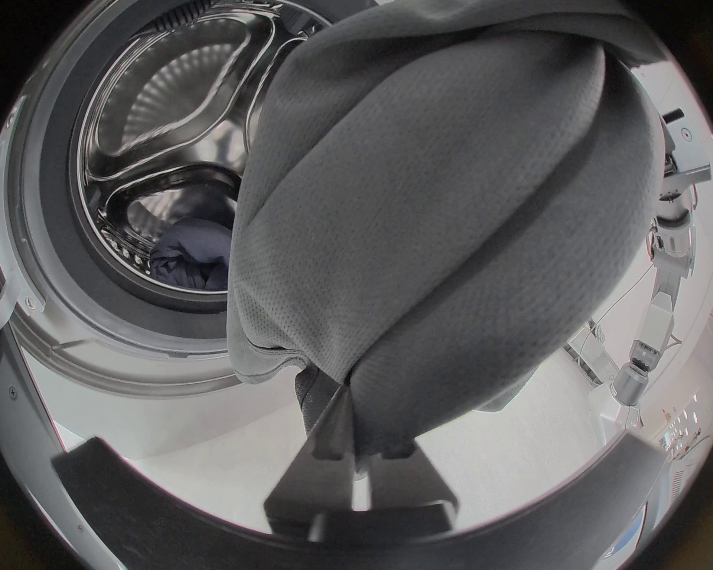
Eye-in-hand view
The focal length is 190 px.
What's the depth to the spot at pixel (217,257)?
Approx. 23.6 cm.
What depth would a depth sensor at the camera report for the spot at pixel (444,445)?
Approx. 44.9 cm.
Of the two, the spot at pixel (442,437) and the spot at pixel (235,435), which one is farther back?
The spot at pixel (442,437).
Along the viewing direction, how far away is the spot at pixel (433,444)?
Approx. 44.4 cm.
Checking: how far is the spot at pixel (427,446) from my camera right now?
Approx. 43.5 cm.
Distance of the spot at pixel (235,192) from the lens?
Approx. 30.7 cm.
